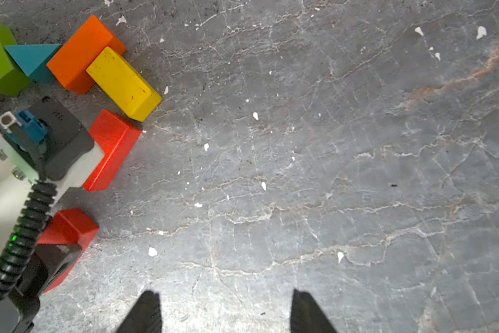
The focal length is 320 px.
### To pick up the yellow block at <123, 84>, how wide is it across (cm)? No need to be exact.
3 cm.

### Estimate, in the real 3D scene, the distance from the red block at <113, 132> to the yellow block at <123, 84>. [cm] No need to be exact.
4 cm.

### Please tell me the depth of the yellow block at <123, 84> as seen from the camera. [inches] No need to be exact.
11 in.

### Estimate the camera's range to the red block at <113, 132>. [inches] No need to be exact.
11 in.

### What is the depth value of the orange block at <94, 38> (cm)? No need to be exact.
28 cm.

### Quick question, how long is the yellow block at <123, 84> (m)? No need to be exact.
0.06 m.

